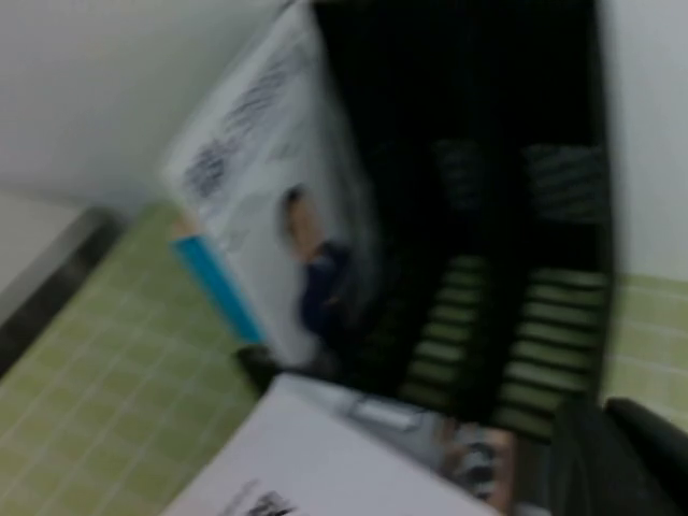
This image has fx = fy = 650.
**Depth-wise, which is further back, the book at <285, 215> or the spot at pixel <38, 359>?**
The spot at pixel <38, 359>

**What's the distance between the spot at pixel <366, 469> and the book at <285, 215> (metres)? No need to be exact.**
Approx. 0.18 m

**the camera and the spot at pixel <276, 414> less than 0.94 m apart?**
Yes

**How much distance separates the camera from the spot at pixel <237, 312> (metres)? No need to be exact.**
Approx. 0.45 m

